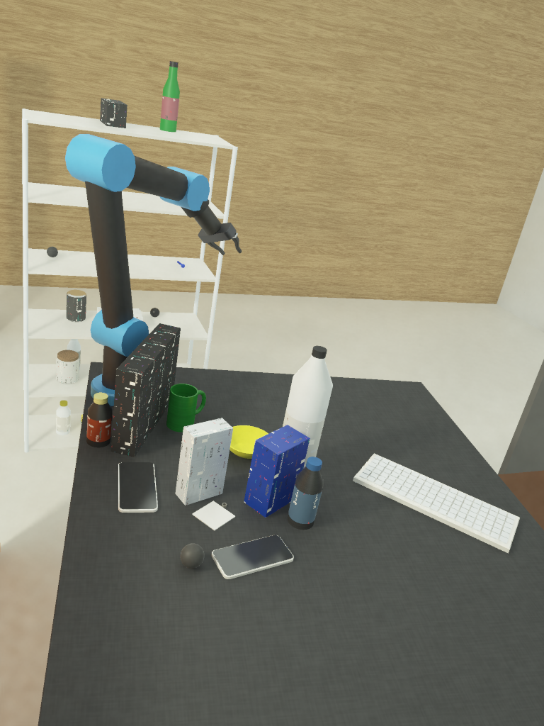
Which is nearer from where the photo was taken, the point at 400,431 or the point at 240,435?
the point at 240,435

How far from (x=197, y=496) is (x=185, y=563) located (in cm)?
19.4

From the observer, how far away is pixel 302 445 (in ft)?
4.114

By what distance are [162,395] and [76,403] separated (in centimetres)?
149.2

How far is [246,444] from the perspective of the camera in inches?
58.28

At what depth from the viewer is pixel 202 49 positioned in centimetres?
368.6

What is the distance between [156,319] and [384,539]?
1.592 metres

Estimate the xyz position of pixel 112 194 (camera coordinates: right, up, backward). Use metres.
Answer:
(-0.332, 0.349, -1.281)

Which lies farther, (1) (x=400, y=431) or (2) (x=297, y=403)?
(1) (x=400, y=431)

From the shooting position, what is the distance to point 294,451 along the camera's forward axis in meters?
1.237

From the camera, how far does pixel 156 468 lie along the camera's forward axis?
1.345m

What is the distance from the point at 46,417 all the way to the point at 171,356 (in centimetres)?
141.7

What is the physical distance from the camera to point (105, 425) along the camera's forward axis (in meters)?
1.361

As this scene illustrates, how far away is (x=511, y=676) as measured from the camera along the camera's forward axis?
101.2cm

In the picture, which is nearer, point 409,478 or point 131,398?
point 131,398

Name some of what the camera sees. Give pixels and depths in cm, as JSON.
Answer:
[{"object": "phone", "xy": [137, 488], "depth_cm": 126.4}, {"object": "bottle", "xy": [309, 399], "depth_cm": 129.8}]

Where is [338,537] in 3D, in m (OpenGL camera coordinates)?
(0.133, -0.352, -1.244)

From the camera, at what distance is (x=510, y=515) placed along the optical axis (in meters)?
1.383
